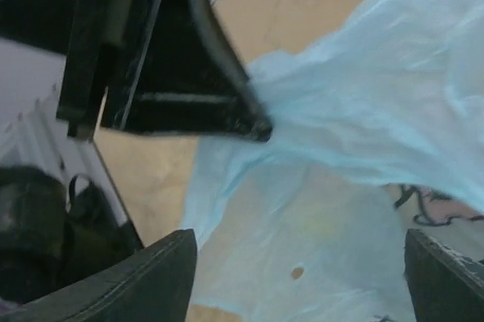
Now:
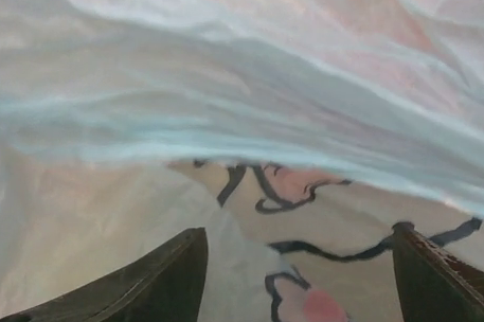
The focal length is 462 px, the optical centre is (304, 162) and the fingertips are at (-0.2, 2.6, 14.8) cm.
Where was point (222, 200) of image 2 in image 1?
[397, 206]
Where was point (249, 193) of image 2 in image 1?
[412, 207]
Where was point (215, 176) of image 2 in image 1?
[395, 193]
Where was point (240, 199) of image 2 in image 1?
[406, 209]
